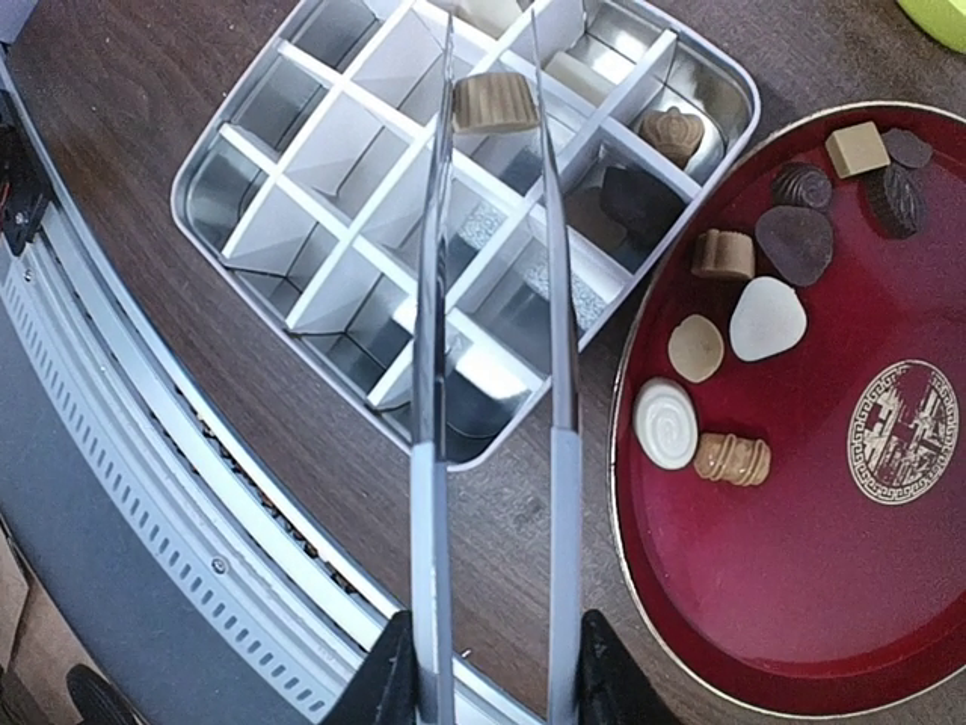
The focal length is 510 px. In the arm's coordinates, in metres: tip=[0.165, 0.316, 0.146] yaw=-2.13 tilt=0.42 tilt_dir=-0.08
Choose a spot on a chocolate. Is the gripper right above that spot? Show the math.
Chocolate: at (793, 234)
Where the gripper would land: (498, 632)
Error right in the picture: about 0.099 m
Error up in the picture: about 0.098 m
Picture right, in the arm's axes = (cos(yaw), sin(yaw)) = (cos(-2.13), sin(-2.13)) = (-0.531, -0.848)
Picture up, in the arm's axes = (-sin(yaw), cos(yaw)) = (0.848, -0.531)
Move = error right * picture right + error up * picture up = 0.099 * (-0.531, -0.848) + 0.098 * (0.848, -0.531) = (0.031, -0.136) m
New position = tip + move = (0.165, 0.316) + (0.031, -0.136) = (0.196, 0.180) m
Distance to move = sqrt(0.031^2 + (-0.136)^2) = 0.139 m
Lined up (within 0.02 m)? 0.139 >= 0.02, so no
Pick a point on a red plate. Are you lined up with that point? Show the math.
Red plate: at (806, 595)
Where the gripper would land: (498, 632)
Error right in the picture: about 0.128 m
Error up in the picture: about -0.071 m, ignoring height (the point only appears above the landing spot because of the viewpoint)
Picture right, in the arm's axes = (cos(yaw), sin(yaw)) = (cos(-2.13), sin(-2.13)) = (-0.531, -0.848)
Picture up, in the arm's axes = (-sin(yaw), cos(yaw)) = (0.848, -0.531)
Move = error right * picture right + error up * picture up = 0.128 * (-0.531, -0.848) + (-0.071) * (0.848, -0.531) = (-0.128, -0.071) m
New position = tip + move = (0.165, 0.316) + (-0.128, -0.071) = (0.037, 0.245) m
Distance to move = sqrt((-0.128)^2 + (-0.071)^2) = 0.146 m
Lined up (within 0.02 m)? 0.146 >= 0.02, so no
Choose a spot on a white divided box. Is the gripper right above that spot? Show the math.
White divided box: at (299, 189)
Where the gripper would land: (498, 632)
Error right in the picture: about -0.093 m
Error up in the picture: about 0.117 m
Picture right, in the arm's axes = (cos(yaw), sin(yaw)) = (cos(-2.13), sin(-2.13)) = (-0.531, -0.848)
Picture up, in the arm's axes = (-sin(yaw), cos(yaw)) = (0.848, -0.531)
Move = error right * picture right + error up * picture up = -0.093 * (-0.531, -0.848) + 0.117 * (0.848, -0.531) = (0.149, 0.017) m
New position = tip + move = (0.165, 0.316) + (0.149, 0.017) = (0.314, 0.333) m
Distance to move = sqrt(0.149^2 + 0.017^2) = 0.150 m
Lined up (within 0.02 m)? 0.150 >= 0.02, so no
